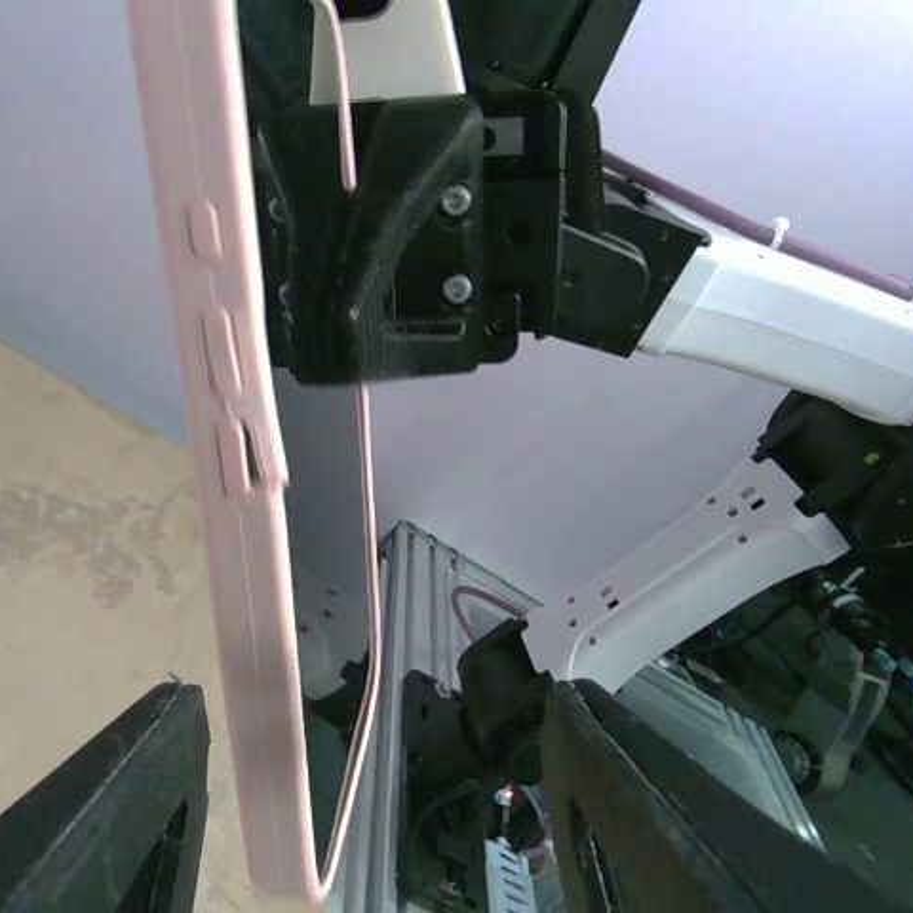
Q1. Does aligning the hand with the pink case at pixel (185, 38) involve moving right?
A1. no

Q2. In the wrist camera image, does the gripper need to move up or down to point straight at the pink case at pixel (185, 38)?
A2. up

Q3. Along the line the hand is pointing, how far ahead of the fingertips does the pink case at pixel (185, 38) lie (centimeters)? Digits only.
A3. 2.2

